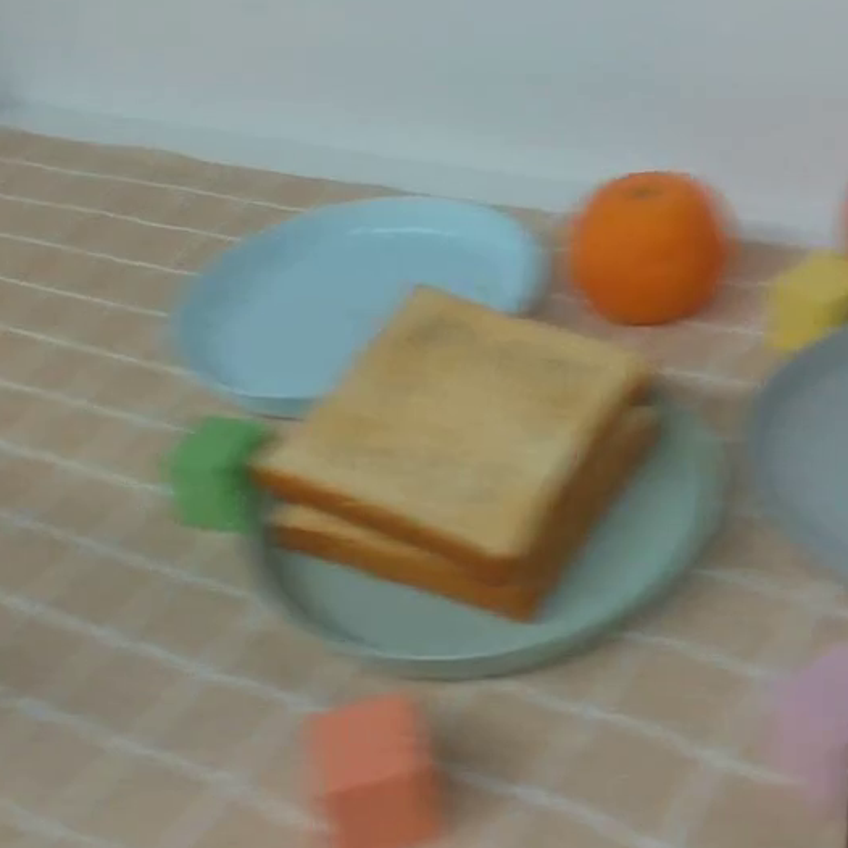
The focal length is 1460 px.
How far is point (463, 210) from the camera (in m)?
0.78
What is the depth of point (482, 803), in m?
0.48
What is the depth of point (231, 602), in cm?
58.3
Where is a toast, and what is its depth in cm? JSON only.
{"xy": [476, 400], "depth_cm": 57.9}
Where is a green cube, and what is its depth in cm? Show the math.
Pixel: (210, 457)
Opposite edges: (202, 528), (224, 417)
Size in the image = √((224 − 202)² + (528 − 417)²) = 113 px
Physical size ≈ 4.8 cm
Depth = focal length × physical size ÷ size in the image = 1460 × 4.8 ÷ 113 = 62.0 cm
